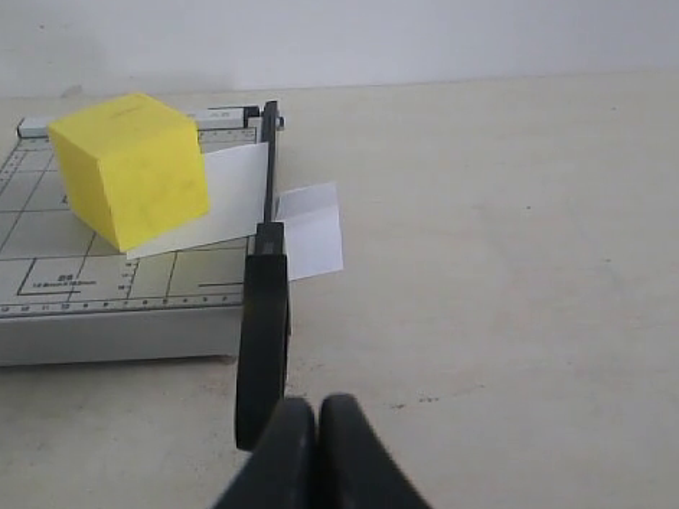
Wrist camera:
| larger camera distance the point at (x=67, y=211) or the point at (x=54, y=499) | The point at (x=67, y=211) |
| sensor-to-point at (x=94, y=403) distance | 36 centimetres |
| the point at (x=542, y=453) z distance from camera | 33 centimetres |
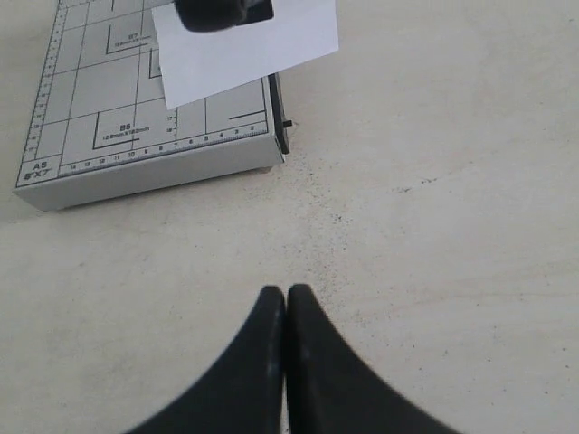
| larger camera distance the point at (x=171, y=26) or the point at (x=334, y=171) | The point at (x=171, y=26) |
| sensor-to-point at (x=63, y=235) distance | 32 centimetres |
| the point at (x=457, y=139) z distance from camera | 29 centimetres |
